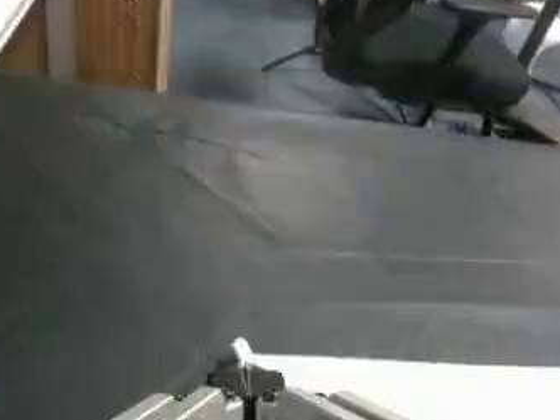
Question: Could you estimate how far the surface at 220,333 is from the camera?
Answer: 23.8 centimeters.

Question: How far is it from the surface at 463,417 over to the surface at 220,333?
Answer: 10.5 centimeters.

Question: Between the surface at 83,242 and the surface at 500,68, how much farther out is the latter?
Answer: 124.6 centimeters.

